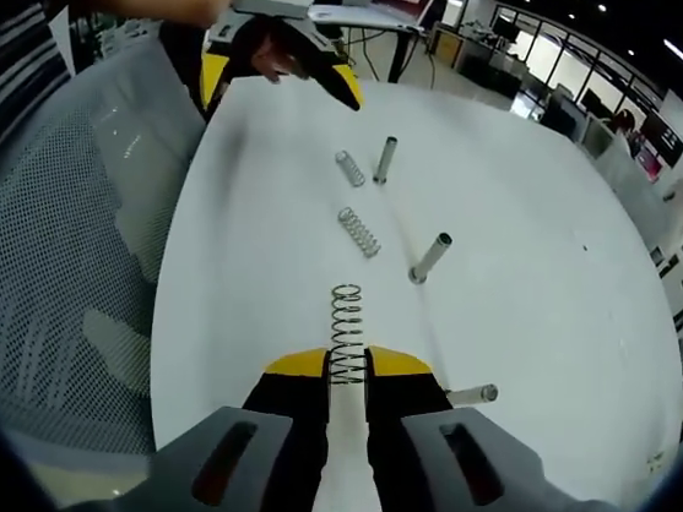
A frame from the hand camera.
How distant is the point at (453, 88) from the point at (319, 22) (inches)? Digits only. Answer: 137.9
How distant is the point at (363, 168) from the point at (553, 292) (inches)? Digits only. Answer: 11.5
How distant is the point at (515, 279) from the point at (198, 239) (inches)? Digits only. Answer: 13.0
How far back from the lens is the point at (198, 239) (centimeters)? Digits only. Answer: 21.3
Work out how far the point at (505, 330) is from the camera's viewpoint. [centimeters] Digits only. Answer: 20.8
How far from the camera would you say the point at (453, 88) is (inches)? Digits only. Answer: 112.0
